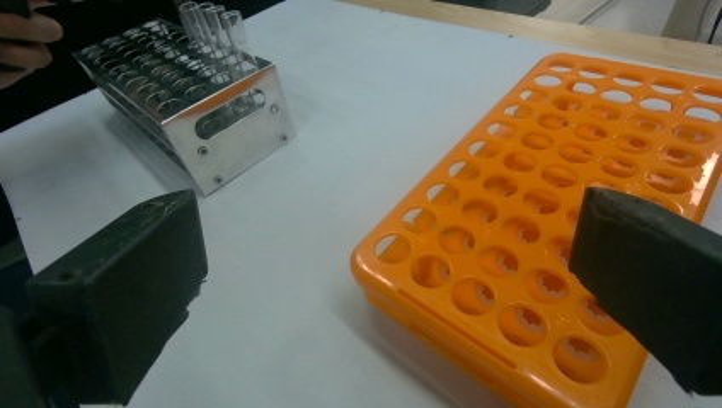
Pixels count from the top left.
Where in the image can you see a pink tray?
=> No pink tray in view, so I can't say.
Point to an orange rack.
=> (552,189)
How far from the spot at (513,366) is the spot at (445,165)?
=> Around 4.6 inches, point to point.
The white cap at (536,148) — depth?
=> I can't answer that: there isn't a white cap in the photo.
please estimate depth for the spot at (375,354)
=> It's 7.9 inches away.
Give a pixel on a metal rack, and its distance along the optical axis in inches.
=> (212,111), 11.1 inches
